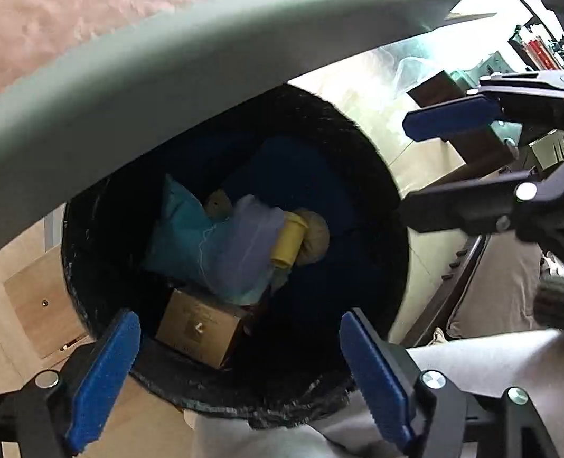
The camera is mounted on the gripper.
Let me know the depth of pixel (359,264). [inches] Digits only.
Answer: 10.2
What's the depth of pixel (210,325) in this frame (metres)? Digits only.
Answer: 0.227
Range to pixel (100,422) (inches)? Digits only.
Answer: 2.6
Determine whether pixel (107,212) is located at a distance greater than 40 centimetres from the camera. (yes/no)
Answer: No
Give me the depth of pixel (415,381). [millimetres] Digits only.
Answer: 75
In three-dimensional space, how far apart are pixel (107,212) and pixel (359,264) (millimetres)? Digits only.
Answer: 200
